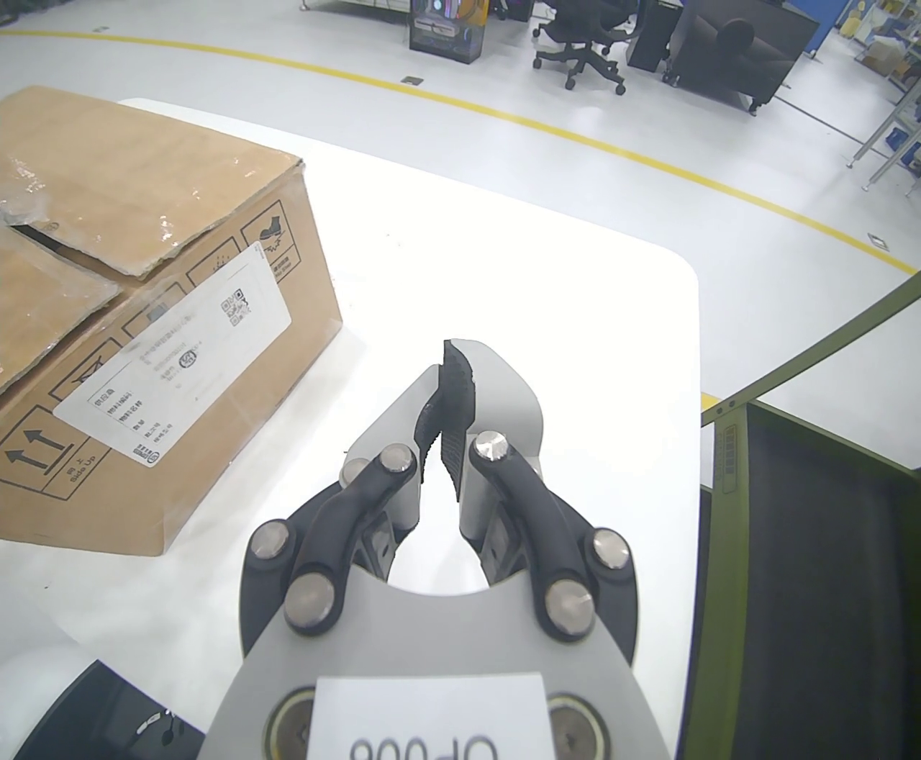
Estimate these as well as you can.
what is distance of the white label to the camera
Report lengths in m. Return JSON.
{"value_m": 0.182}
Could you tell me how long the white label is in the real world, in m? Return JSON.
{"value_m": 0.127}
